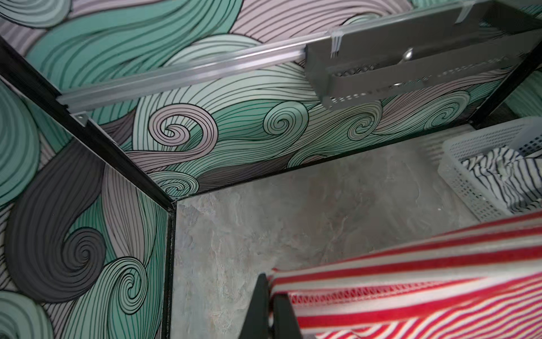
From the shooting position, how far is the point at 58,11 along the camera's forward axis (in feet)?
0.919

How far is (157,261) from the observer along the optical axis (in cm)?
56.3

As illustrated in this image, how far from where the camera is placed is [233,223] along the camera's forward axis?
0.604m

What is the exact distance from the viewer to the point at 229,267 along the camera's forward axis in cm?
53.6

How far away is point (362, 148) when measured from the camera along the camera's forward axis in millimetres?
729

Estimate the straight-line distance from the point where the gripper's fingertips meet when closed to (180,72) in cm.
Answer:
40.0

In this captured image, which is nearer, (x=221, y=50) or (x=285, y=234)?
(x=221, y=50)

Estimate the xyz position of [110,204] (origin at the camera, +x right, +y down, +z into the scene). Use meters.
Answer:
(-0.366, 0.066, 0.444)

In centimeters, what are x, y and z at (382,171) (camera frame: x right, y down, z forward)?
(39.2, -0.6, 65.1)

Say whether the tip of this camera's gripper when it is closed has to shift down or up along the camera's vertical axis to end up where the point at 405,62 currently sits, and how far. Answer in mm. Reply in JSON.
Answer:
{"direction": "up", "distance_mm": 232}

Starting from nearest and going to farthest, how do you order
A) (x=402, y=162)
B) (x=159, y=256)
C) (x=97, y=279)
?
(x=97, y=279), (x=159, y=256), (x=402, y=162)

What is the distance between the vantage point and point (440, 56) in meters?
0.323

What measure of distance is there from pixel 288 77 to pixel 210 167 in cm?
35.1

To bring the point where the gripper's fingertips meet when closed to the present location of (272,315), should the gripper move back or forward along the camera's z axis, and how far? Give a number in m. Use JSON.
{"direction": "back", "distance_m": 0.023}

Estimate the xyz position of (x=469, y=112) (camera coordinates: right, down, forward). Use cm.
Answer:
(77.8, -22.3, 73.2)

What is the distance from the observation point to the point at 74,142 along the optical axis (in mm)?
387

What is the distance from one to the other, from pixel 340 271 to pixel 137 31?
0.434 m

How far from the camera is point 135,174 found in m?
0.538

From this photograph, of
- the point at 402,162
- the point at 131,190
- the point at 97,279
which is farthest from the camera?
the point at 402,162

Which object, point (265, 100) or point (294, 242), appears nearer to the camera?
point (265, 100)

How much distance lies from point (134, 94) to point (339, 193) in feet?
1.954

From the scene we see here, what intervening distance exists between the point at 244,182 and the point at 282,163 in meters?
0.151

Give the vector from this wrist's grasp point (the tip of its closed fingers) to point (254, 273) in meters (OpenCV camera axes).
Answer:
(-0.035, 0.204, 0.426)

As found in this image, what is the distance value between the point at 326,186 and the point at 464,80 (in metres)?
0.544

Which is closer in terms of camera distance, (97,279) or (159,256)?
(97,279)

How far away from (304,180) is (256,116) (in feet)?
0.879

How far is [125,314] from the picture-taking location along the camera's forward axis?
0.412 metres
